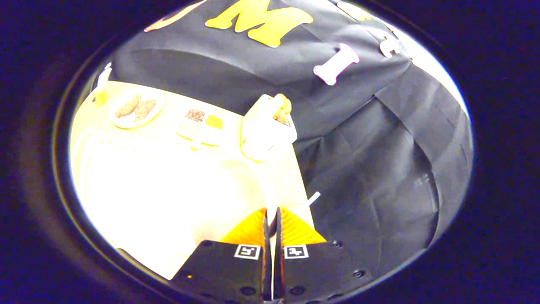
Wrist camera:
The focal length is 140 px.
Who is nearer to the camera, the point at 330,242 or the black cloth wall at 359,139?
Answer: The point at 330,242, by the look of it.
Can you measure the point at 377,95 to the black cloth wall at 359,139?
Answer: The distance is about 40.6 centimeters.
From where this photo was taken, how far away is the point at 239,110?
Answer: Roughly 63.4 centimeters from the viewpoint.
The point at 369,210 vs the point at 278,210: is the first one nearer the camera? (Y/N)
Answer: N
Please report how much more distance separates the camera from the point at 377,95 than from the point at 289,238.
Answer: 53.0 centimeters farther.
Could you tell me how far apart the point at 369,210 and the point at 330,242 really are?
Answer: 75.5 centimeters
